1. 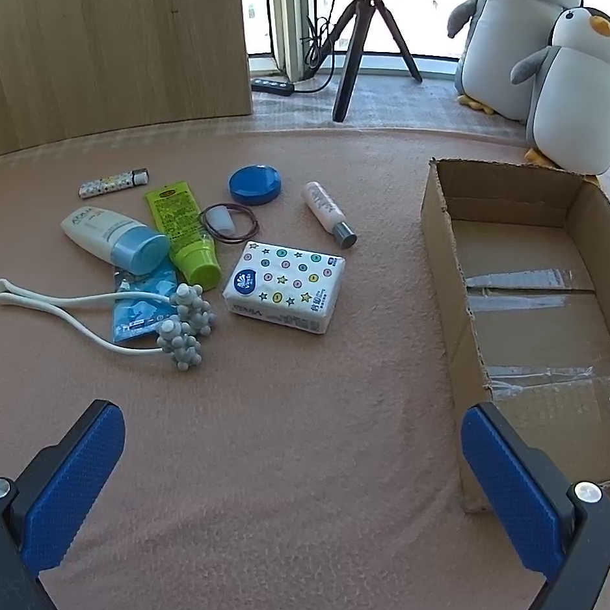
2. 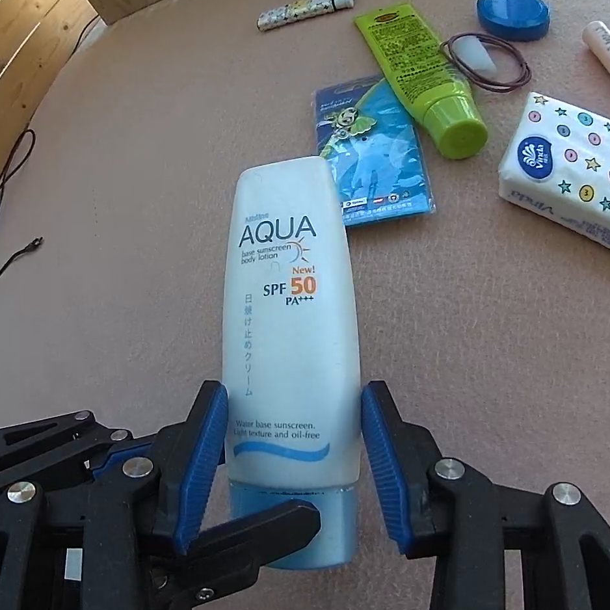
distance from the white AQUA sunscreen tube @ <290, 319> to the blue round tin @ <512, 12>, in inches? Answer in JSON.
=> {"estimate_in": 9.4}
